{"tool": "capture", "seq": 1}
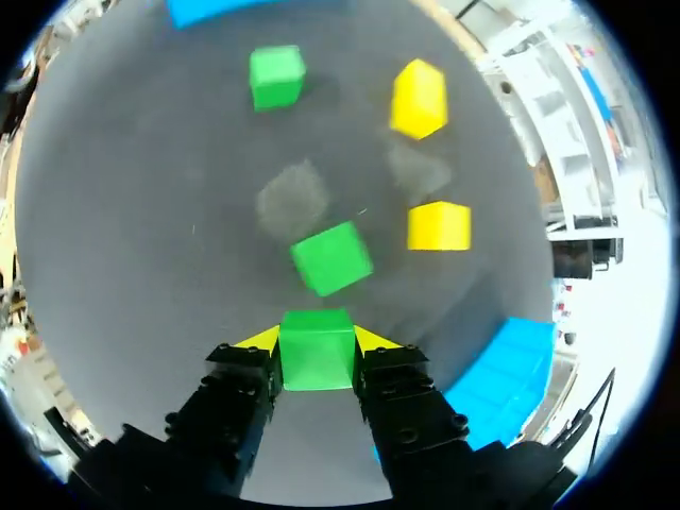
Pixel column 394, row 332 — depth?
around 15.6 cm

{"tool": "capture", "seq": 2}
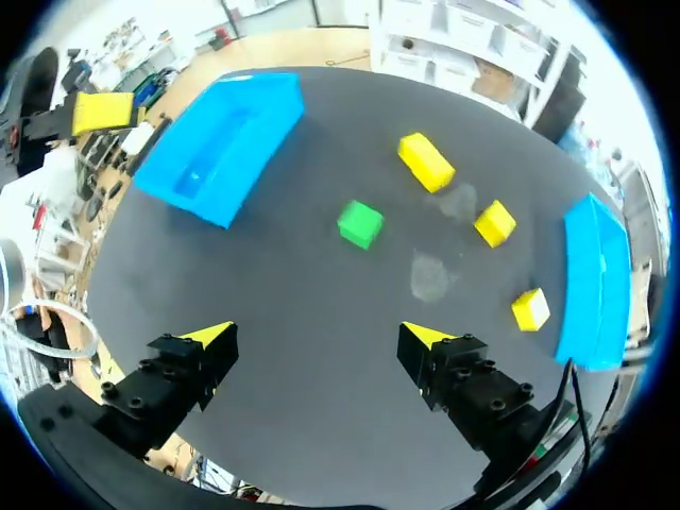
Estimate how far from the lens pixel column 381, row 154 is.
around 25.3 cm

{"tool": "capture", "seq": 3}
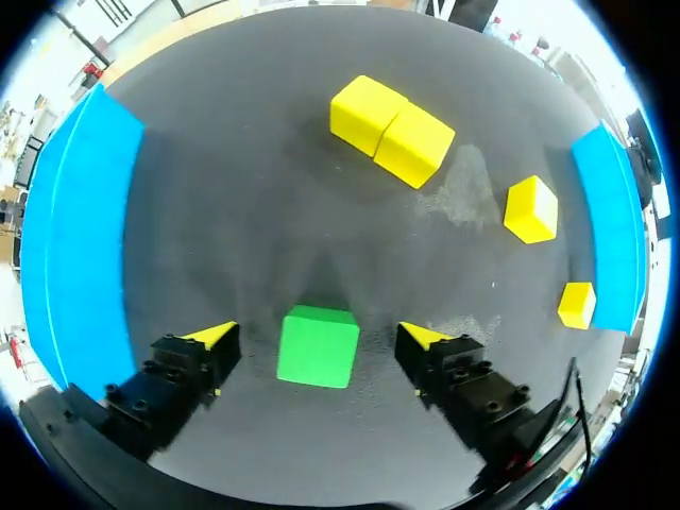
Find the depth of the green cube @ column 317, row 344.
around 8.0 cm

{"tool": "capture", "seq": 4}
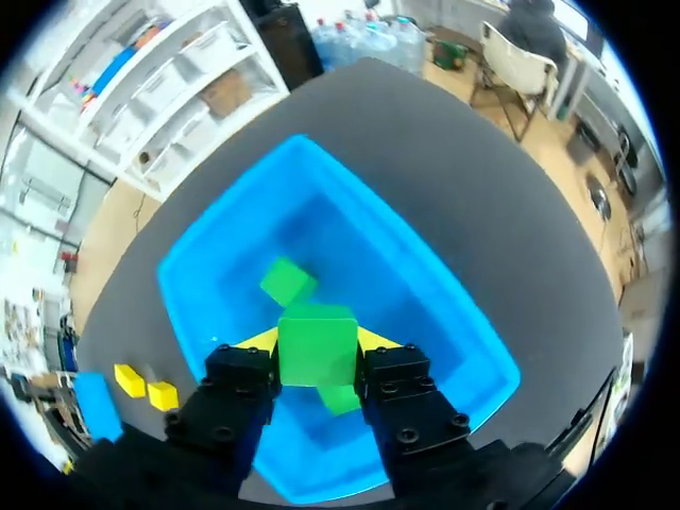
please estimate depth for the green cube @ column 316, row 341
around 8.6 cm

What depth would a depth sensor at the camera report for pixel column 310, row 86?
around 28.3 cm

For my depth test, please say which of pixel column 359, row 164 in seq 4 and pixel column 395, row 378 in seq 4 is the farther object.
pixel column 359, row 164 in seq 4

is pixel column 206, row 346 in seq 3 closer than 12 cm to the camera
yes

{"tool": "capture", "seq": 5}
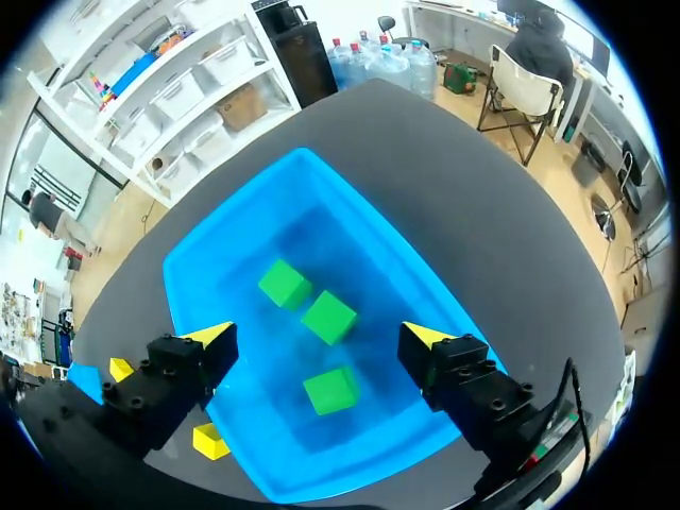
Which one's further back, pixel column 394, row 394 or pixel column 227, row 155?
pixel column 227, row 155

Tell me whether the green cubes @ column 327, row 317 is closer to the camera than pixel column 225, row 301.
yes

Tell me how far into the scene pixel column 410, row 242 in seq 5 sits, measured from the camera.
around 19.3 cm

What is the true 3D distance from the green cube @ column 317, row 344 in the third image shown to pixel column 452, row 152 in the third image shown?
around 13.0 cm

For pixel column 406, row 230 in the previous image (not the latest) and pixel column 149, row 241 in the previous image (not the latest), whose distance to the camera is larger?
pixel column 149, row 241 in the previous image (not the latest)

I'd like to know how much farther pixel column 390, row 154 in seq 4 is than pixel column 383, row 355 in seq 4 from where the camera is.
around 13.5 cm

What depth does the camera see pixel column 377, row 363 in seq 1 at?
around 7.4 cm

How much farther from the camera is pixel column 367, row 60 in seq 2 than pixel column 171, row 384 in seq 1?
125.7 cm

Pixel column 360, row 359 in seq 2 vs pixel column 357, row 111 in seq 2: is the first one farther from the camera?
no

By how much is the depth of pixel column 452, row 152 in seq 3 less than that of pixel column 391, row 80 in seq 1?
4.3 cm

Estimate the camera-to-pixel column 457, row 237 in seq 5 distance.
around 18.2 cm

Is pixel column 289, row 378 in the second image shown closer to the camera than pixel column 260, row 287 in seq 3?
no

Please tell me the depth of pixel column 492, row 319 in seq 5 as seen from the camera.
around 14.6 cm

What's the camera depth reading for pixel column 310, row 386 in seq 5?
around 13.5 cm

